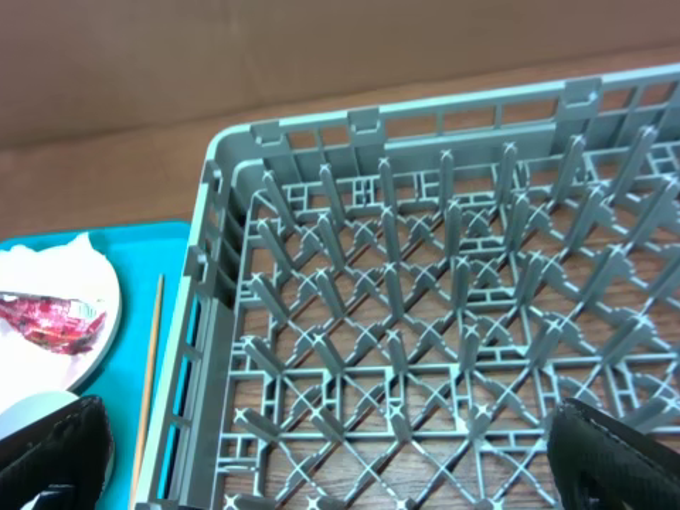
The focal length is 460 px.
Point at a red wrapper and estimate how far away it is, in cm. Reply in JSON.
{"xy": [58, 323], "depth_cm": 46.1}
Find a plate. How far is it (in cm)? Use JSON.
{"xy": [6, 369], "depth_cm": 47.5}
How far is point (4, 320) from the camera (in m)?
0.474
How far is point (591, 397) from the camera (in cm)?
33.0
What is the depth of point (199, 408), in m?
0.357
